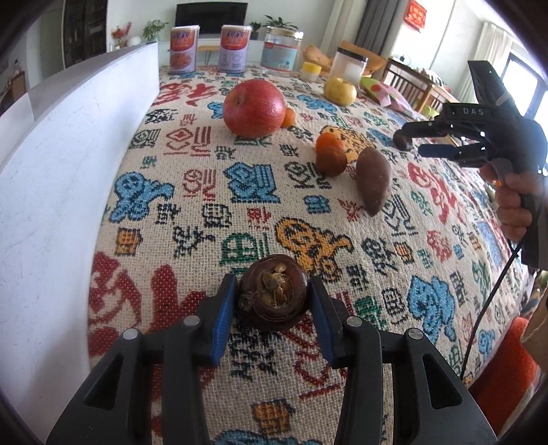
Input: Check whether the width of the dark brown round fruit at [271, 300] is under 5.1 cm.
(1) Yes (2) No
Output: (1) Yes
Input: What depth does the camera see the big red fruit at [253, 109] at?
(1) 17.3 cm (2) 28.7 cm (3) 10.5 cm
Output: (1) 17.3 cm
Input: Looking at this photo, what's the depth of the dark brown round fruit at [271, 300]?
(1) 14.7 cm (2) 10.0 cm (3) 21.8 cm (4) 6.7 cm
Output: (2) 10.0 cm
